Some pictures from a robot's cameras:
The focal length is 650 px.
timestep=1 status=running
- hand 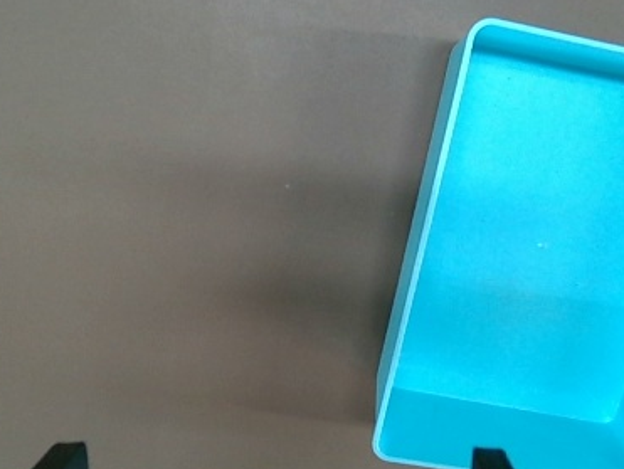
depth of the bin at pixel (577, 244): 53.6 cm
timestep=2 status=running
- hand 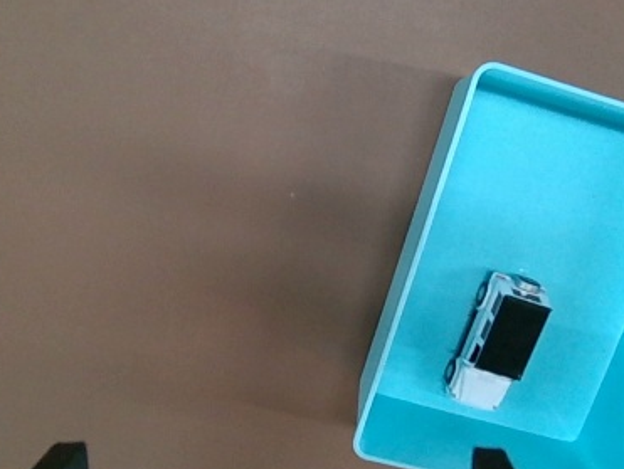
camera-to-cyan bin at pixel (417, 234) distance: 49.9 cm
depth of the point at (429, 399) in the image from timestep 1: 56.9 cm
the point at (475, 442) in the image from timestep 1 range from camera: 51.3 cm
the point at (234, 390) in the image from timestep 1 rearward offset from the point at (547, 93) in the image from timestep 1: 7.7 cm
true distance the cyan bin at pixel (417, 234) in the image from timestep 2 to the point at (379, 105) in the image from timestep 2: 12.3 cm
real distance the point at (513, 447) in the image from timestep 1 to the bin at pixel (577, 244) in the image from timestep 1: 17.4 cm
